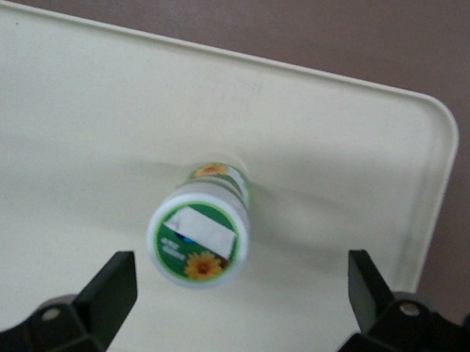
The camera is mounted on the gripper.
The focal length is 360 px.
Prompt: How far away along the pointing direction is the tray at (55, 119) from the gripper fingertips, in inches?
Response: 4.7in forward.

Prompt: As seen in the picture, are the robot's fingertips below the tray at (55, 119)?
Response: Yes.

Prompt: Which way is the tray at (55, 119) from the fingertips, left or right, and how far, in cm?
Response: From here, 14.7cm to the left.

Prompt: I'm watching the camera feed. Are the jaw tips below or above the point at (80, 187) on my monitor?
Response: In the picture, the jaw tips are below the point at (80, 187).

